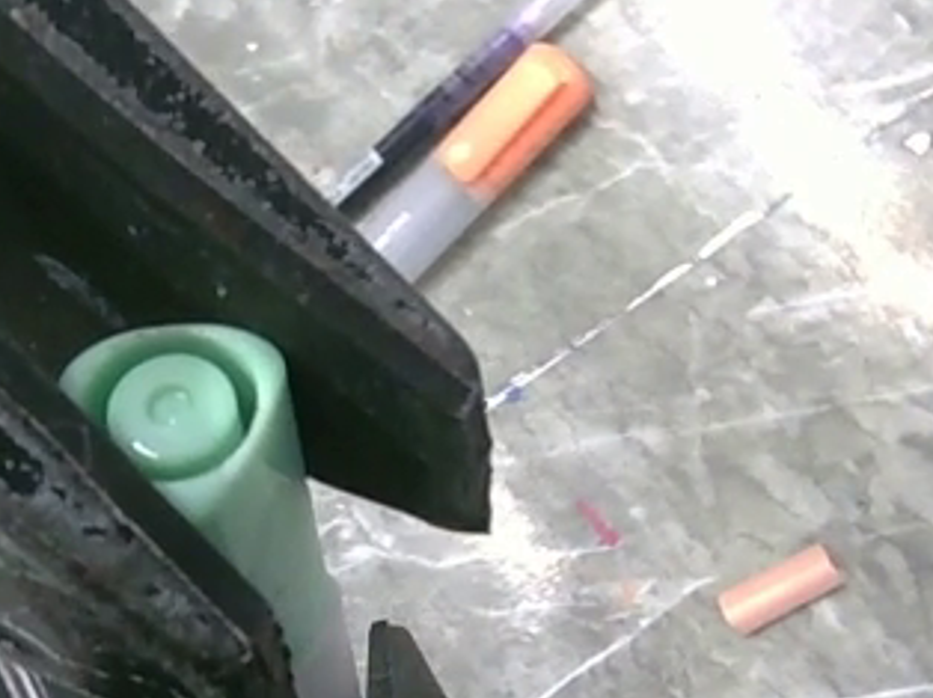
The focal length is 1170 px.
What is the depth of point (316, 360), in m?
0.060
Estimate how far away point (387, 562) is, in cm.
36.1
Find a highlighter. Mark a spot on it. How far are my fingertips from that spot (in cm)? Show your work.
Where the fingertips would meet: at (313, 647), depth: about 14.9 cm
Highlighter: at (527, 108), depth: about 33.0 cm
Forward = object depth - fingertip depth = 33.0 - 14.9 = 18.1 cm
Right of the fingertips: about 5.4 cm
Down from the fingertips: about -13.0 cm
Straight-line distance = sqrt(forward^2 + right^2 + down^2) = sqrt(18.1^2 + 5.4^2 + (-13.0)^2) = 22.9 cm
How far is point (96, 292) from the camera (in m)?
0.063
